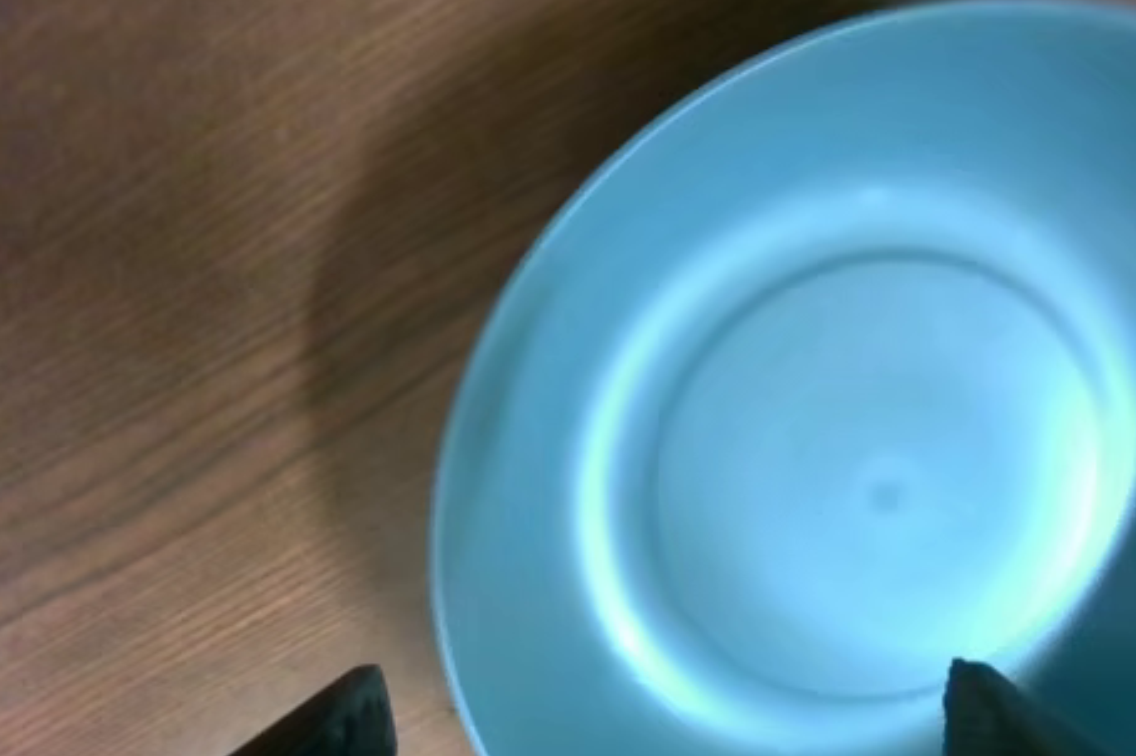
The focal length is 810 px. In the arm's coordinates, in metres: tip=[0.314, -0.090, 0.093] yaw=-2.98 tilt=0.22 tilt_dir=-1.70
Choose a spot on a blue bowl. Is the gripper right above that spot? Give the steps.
Blue bowl: at (960, 371)
Where the gripper would land: (625, 469)
Error right in the picture ≈ 0.081 m
Error up in the picture ≈ 0.023 m
Picture right, in the arm's axes = (cos(yaw), sin(yaw)) = (cos(-2.98), sin(-2.98)) = (-0.987, -0.161)
Picture up, in the arm's axes = (-sin(yaw), cos(yaw)) = (0.161, -0.987)
Move = error right × picture right + error up × picture up = 0.081 × (-0.987, -0.161) + 0.023 × (0.161, -0.987) = (-0.076, -0.036) m
Target = tip + move = (0.314, -0.090) + (-0.076, -0.036) = (0.238, -0.126) m
Distance to move = √((-0.076)² + (-0.036)²) = 0.084 m
Lined up (within 0.02 m)? 0.084 ≥ 0.02, so no
